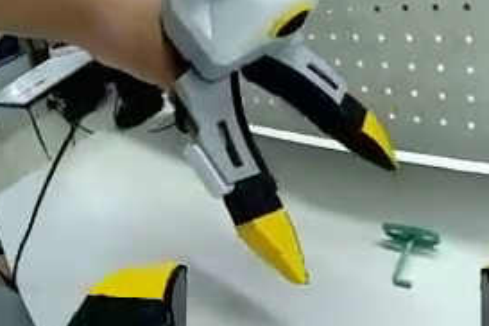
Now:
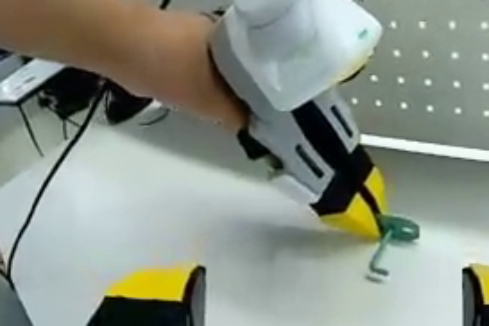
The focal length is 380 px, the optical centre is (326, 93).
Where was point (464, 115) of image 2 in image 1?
[478, 129]
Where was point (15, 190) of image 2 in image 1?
[20, 192]
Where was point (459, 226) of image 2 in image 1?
[472, 239]
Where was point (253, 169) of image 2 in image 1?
hidden
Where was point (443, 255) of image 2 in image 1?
[455, 269]
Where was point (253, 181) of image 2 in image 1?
hidden
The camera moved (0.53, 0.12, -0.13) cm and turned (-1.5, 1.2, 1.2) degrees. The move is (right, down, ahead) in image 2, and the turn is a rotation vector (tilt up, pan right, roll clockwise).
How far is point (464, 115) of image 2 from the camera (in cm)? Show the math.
In image 1: (478, 129)
Lens distortion: too large to triangulate
Depth by eye: about 31.6 cm
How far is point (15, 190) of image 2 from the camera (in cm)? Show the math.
In image 1: (20, 192)
Lens distortion: too large to triangulate
Depth by eye: about 42.7 cm
